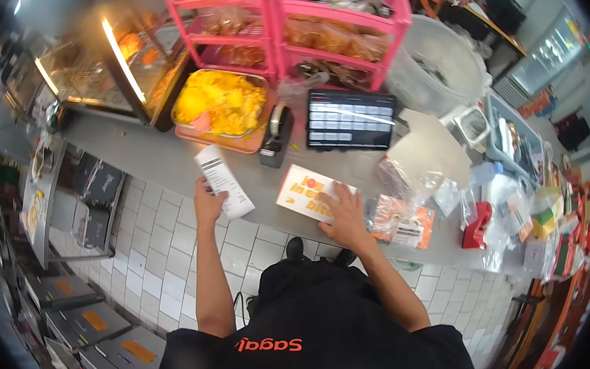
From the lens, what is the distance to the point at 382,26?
0.334m

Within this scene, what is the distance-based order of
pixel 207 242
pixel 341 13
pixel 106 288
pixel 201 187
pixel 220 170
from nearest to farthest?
pixel 341 13 → pixel 207 242 → pixel 201 187 → pixel 220 170 → pixel 106 288

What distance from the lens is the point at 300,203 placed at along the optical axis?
0.535 metres

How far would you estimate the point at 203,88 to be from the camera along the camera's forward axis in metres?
0.566

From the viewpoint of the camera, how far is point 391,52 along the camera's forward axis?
39.2cm

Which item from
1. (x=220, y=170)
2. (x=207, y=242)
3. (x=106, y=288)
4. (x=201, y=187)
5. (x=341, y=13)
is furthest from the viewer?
(x=106, y=288)

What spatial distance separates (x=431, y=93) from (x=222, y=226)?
1.393m

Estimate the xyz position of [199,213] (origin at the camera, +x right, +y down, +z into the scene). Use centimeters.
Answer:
(-22.5, 7.0, 47.6)

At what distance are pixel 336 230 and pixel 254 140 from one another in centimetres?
34.8

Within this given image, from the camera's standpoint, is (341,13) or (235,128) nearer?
(341,13)

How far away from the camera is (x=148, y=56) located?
0.480 meters

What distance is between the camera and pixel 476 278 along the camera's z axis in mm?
1248

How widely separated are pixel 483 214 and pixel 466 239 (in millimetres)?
102

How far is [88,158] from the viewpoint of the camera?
0.928 meters

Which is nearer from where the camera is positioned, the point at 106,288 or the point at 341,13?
the point at 341,13

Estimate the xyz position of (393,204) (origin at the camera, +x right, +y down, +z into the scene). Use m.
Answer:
(0.249, 0.053, 0.511)

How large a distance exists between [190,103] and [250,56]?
24.9 cm

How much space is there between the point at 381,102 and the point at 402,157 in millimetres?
159

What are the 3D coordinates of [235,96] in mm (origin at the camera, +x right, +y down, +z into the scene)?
(-164, -240, 549)

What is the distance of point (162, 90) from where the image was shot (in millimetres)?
523

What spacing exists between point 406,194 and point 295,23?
19.66 inches

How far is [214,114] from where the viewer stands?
1.794 feet
